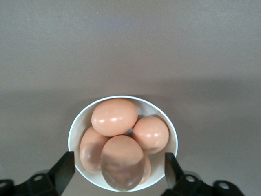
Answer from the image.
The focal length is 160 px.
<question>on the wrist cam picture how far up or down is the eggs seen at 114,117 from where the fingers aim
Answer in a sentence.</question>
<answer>In the eye-in-hand camera, the up/down gap between the gripper's aim and the eggs seen at 114,117 is 4.0 cm up.</answer>
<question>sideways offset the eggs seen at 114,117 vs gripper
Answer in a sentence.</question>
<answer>The sideways correction needed to align the end effector with the eggs seen at 114,117 is 0.6 cm to the left.</answer>
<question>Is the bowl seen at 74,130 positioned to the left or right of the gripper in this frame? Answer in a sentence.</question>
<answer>To grasp the bowl seen at 74,130, the jaws have to slide left.</answer>
